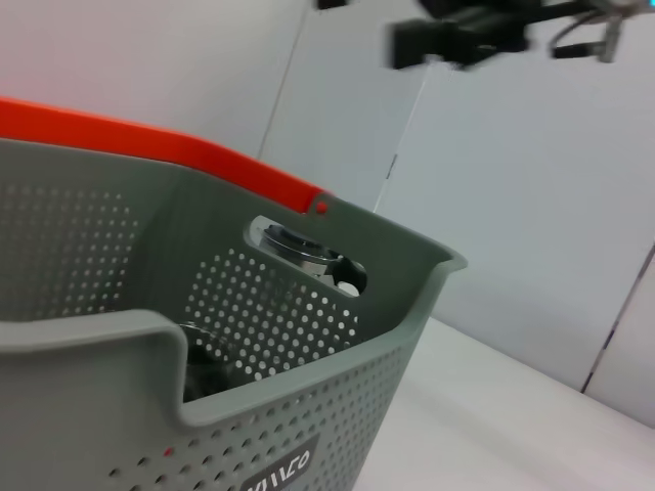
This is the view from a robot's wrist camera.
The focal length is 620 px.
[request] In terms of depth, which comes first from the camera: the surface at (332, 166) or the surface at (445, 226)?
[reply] Looks like the surface at (332, 166).
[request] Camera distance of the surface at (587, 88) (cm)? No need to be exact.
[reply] Depth: 84 cm.
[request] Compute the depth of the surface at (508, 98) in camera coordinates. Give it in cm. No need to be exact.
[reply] Roughly 89 cm.
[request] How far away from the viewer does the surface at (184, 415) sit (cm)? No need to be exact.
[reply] Somewhere near 18 cm.
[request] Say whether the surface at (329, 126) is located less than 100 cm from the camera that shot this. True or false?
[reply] true
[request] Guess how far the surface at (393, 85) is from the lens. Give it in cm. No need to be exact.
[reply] It's roughly 86 cm from the lens.
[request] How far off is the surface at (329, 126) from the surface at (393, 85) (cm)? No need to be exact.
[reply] Around 16 cm, point to point.
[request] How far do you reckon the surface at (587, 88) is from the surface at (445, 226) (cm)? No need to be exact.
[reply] Close to 27 cm.
